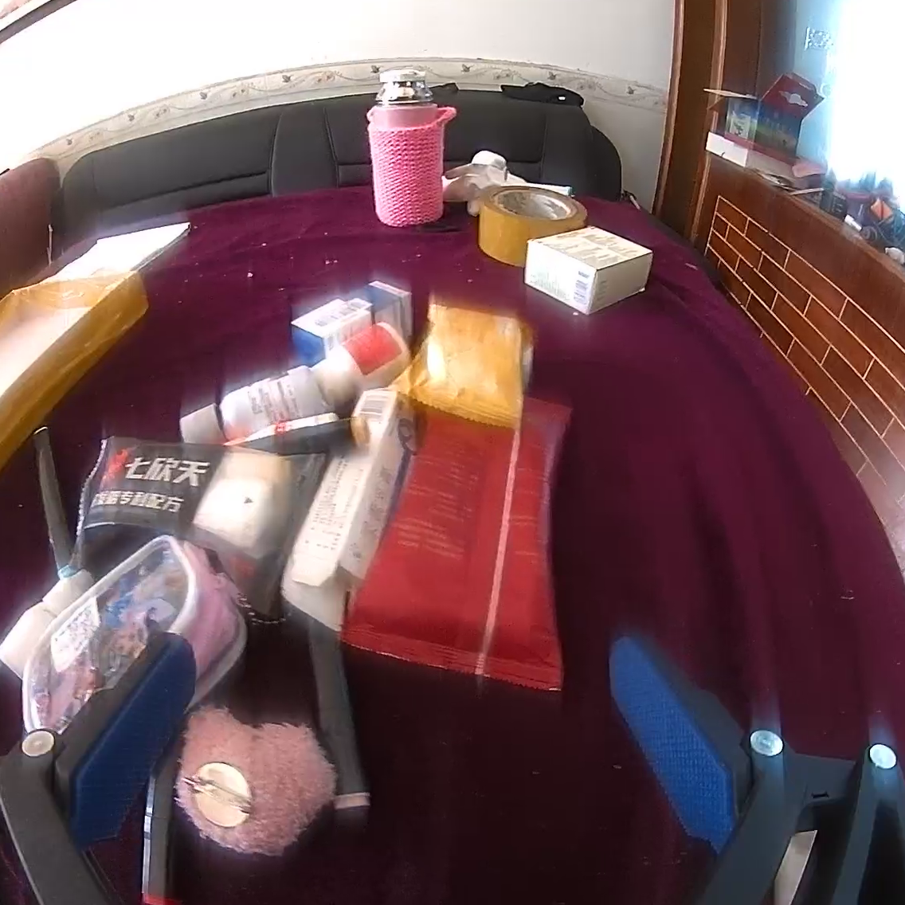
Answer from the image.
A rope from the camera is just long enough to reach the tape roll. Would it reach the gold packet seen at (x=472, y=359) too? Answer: yes
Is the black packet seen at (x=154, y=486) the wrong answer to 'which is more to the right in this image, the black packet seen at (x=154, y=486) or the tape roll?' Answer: yes
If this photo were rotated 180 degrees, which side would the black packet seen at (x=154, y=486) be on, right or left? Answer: right
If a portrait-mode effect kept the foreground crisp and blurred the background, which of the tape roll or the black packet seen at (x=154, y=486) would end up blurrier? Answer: the tape roll
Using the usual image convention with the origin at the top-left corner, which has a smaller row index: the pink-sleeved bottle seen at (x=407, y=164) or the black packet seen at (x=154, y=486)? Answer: the pink-sleeved bottle
